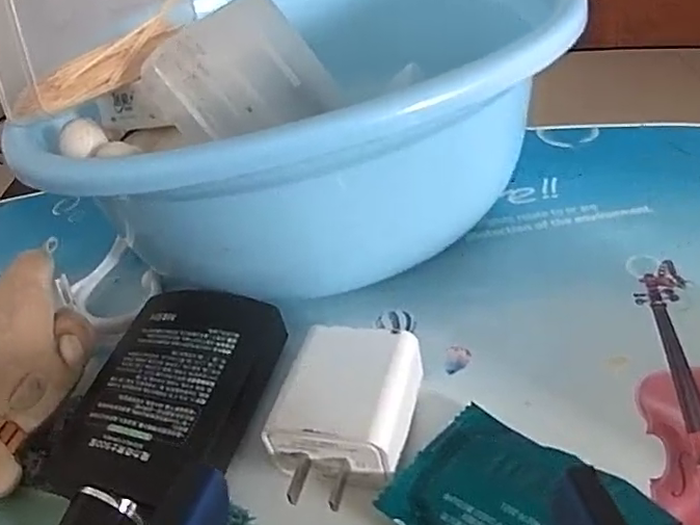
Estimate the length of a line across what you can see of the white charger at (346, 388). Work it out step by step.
Real span ≈ 4.9 cm
Opposite edges: (322, 481), (362, 328)
Span in the image = √((362 − 322)² + (481 − 328)²) = 158 px
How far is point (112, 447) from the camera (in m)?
0.180
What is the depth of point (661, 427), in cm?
18.5
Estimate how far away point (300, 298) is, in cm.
23.7
